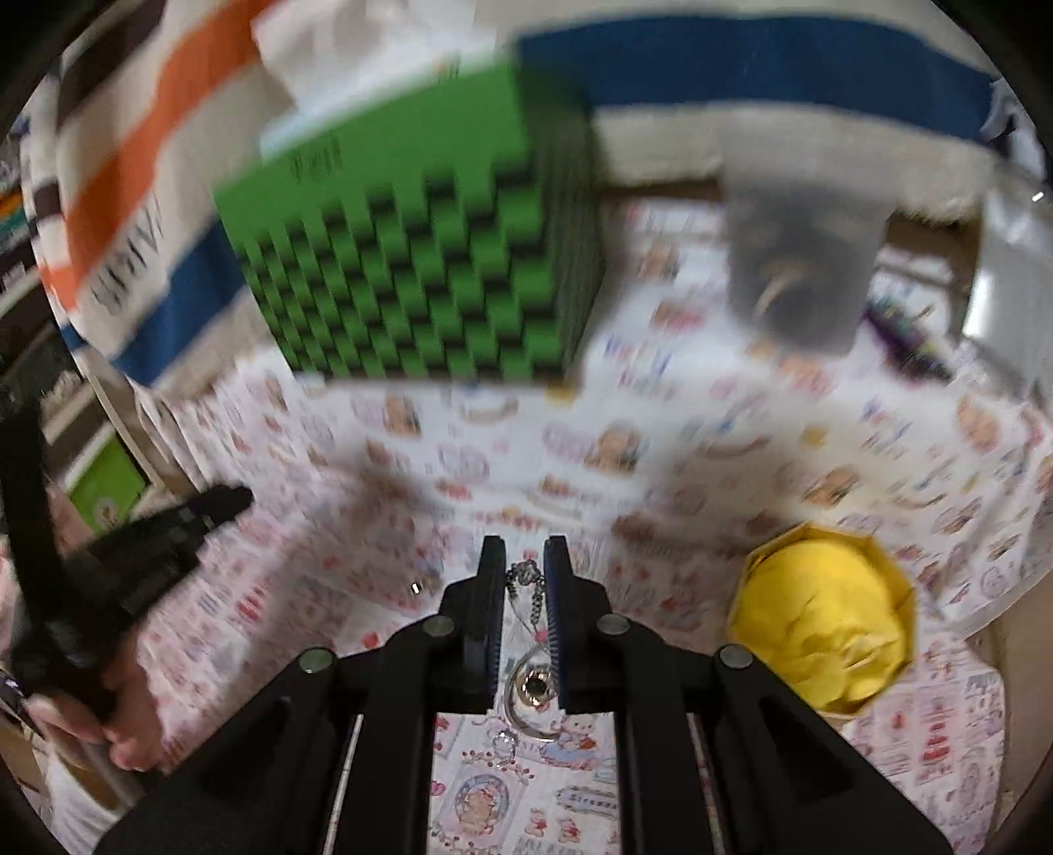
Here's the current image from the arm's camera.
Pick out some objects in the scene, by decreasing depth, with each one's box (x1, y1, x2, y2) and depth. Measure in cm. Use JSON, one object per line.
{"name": "green tissue box", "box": [216, 64, 603, 381], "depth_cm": 13.1}
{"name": "clear plastic container", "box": [721, 116, 894, 354], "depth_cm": 11.5}

